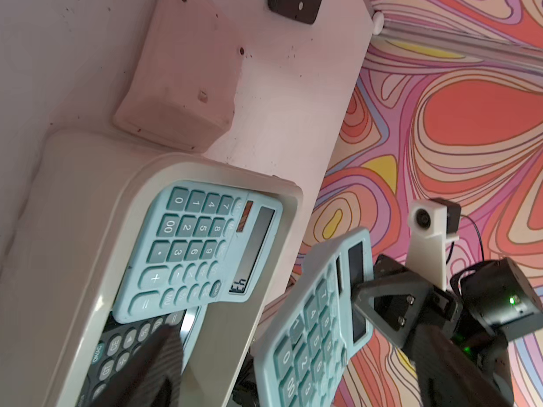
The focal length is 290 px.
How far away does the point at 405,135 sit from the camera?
0.71 meters

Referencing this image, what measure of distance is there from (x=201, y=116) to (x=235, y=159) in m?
0.13

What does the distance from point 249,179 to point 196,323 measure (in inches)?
7.77

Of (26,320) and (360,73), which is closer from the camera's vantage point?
(26,320)

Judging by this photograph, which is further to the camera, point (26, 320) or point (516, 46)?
point (516, 46)

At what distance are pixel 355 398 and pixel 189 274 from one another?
0.75 m

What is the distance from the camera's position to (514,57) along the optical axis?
1.838 ft

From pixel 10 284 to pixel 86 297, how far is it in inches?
4.93

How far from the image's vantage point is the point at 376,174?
75.4 cm

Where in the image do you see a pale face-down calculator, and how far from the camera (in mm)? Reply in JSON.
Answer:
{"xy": [184, 65], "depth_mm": 292}

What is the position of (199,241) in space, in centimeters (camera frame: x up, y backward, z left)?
(-3.1, -28.2, 6.2)

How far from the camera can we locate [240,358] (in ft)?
1.22

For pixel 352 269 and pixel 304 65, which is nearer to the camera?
pixel 352 269

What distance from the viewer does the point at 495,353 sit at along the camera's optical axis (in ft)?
1.01

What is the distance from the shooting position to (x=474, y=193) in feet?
2.07

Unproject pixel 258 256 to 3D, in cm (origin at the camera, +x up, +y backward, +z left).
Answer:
(-5.5, -34.6, 1.2)

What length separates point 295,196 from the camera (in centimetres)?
32.2

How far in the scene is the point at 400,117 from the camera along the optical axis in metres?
0.71
